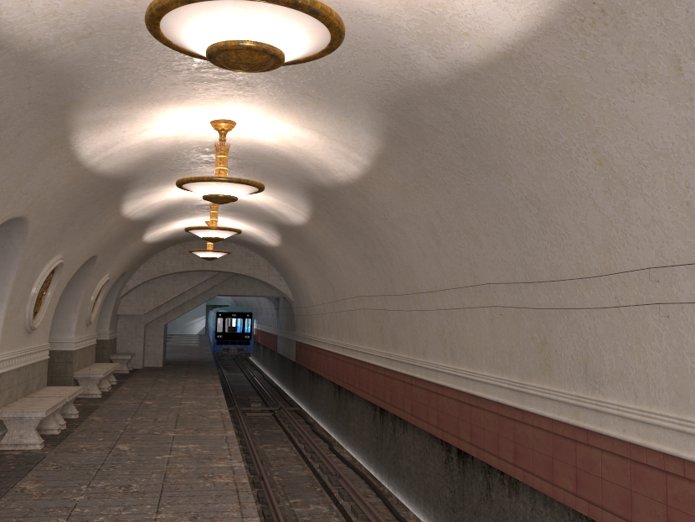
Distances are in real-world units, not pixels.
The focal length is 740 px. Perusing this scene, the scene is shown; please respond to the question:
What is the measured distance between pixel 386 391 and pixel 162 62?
742 centimetres

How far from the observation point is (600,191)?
500 centimetres

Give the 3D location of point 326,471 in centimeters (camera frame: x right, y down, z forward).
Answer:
(-37, 377, 1347)

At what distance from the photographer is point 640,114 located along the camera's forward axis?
4.19 meters

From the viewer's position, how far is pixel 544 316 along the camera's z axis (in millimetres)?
6521

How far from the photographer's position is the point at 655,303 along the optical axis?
15.8ft

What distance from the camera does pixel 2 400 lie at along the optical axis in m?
9.90

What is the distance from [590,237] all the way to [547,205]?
19.4 inches

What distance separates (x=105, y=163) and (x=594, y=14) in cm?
670

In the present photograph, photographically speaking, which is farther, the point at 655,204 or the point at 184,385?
the point at 184,385

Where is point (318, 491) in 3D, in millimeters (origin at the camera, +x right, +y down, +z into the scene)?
(-488, 3878, 12644)

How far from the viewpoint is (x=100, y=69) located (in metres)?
5.98

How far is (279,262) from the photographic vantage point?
2107 centimetres

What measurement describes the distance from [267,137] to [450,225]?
2.68 m

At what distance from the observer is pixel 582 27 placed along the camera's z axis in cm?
401

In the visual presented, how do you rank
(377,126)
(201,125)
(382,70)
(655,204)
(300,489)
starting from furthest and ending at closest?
(300,489), (201,125), (377,126), (382,70), (655,204)

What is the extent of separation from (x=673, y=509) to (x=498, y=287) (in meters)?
2.89

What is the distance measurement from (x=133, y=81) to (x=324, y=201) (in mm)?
5030

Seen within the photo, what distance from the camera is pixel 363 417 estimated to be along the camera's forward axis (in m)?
14.3

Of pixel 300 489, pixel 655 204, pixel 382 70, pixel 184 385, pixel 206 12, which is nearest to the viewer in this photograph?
pixel 206 12

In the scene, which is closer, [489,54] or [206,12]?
[206,12]

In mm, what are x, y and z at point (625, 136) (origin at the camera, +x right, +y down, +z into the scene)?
(1662, -745, 4420)

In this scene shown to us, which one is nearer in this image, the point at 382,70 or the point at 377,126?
the point at 382,70
